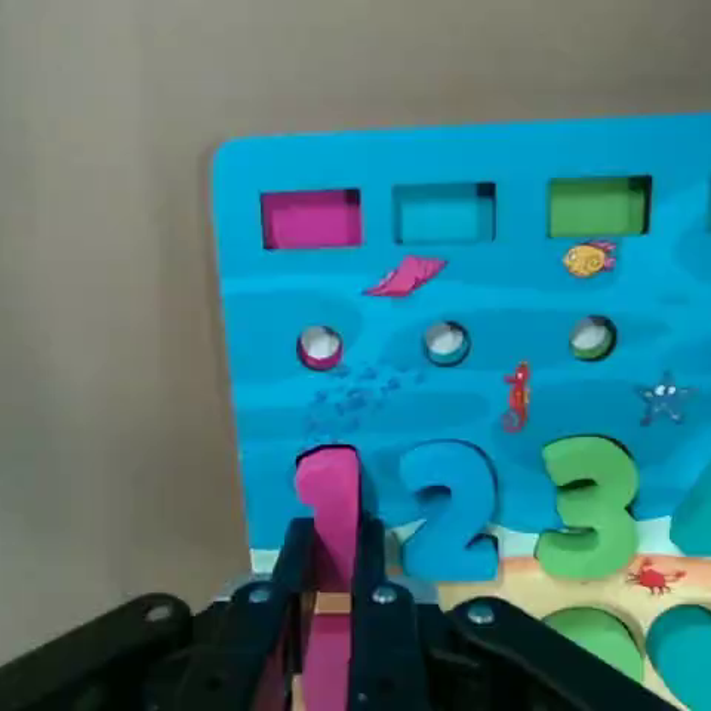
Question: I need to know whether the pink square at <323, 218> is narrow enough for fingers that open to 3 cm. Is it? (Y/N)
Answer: Y

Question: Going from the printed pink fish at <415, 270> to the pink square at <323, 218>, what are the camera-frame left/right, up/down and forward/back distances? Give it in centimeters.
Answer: 2.4 cm to the left; 1.3 cm up; 0.0 cm back

